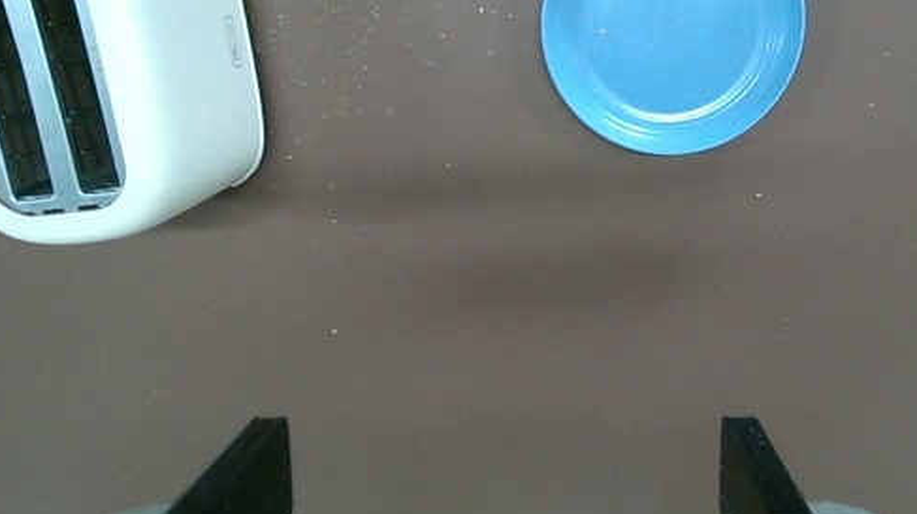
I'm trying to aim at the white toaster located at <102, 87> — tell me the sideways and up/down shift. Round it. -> left by 25 cm; up by 8 cm
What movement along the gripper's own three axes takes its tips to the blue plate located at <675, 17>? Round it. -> right by 10 cm; up by 13 cm; forward by 41 cm
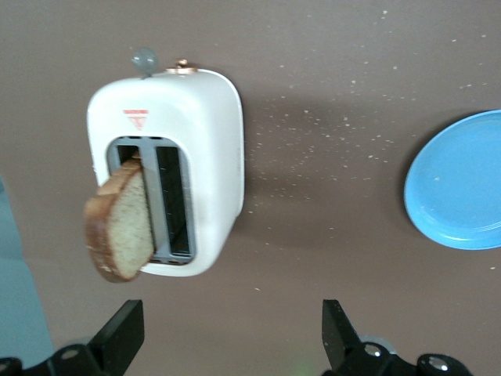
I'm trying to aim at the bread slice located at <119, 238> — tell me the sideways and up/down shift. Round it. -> left by 11 cm; up by 1 cm
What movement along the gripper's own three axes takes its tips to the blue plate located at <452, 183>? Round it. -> right by 29 cm; up by 5 cm; forward by 26 cm
